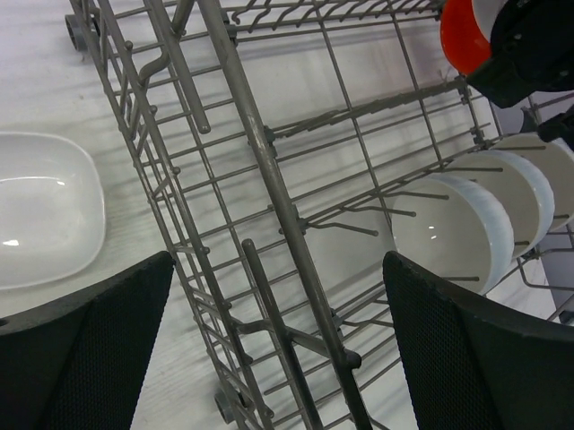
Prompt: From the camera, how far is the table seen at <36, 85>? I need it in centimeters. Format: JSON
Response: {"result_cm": 27.4}

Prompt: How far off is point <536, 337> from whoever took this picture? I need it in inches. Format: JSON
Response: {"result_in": 2.4}

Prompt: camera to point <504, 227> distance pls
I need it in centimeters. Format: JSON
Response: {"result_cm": 27.6}

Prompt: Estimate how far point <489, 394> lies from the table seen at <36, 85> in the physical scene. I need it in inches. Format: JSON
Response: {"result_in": 13.7}

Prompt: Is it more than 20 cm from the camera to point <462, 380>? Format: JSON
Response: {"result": false}

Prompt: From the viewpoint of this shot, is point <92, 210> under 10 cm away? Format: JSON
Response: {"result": false}

